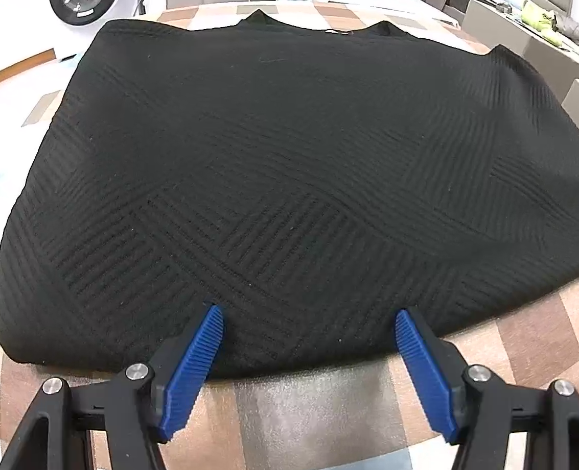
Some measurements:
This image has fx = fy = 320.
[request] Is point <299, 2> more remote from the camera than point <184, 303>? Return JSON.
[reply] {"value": true}
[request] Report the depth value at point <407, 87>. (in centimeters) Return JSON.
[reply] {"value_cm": 26.4}
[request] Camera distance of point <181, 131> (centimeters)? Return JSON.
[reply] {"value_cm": 19.9}
